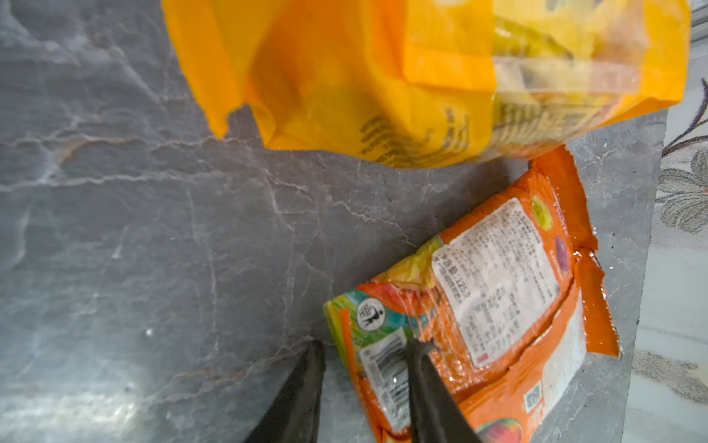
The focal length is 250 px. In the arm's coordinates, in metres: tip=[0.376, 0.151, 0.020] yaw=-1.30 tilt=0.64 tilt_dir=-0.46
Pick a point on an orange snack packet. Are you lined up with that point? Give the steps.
Orange snack packet: at (488, 292)
Spot straight below the gripper: (360, 355)
Error right in the picture ~ 0.053 m
Error up in the picture ~ 0.019 m
Picture right, in the arm's axes = (cos(yaw), sin(yaw)) = (cos(-1.30), sin(-1.30)) = (0.267, -0.964)
Picture up, in the arm's axes = (-sin(yaw), cos(yaw)) = (0.964, 0.267)
Move = error right * picture right + error up * picture up = 0.053 * (0.267, -0.964) + 0.019 * (0.964, 0.267) = (0.032, -0.046) m
New position = tip + move = (0.376, 0.151) + (0.032, -0.046) = (0.408, 0.105) m
Length of the move = sqrt(0.032**2 + (-0.046)**2) = 0.056 m
Lined up (within 0.02 m)? 0.056 >= 0.02, so no
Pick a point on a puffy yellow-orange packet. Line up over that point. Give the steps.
Puffy yellow-orange packet: at (402, 83)
Spot straight below the gripper: (360, 355)
Error right in the picture ~ -0.014 m (measured in the arm's xy plane; from this camera angle, the point appears right of the landing spot)
Error up in the picture ~ 0.071 m
Picture right, in the arm's axes = (cos(yaw), sin(yaw)) = (cos(-1.30), sin(-1.30)) = (0.267, -0.964)
Picture up, in the arm's axes = (-sin(yaw), cos(yaw)) = (0.964, 0.267)
Move = error right * picture right + error up * picture up = -0.014 * (0.267, -0.964) + 0.071 * (0.964, 0.267) = (0.065, 0.032) m
New position = tip + move = (0.376, 0.151) + (0.065, 0.032) = (0.441, 0.183) m
Length of the move = sqrt(0.065**2 + 0.032**2) = 0.072 m
Lined up before the move (within 0.02 m)? 0.072 >= 0.02, so no
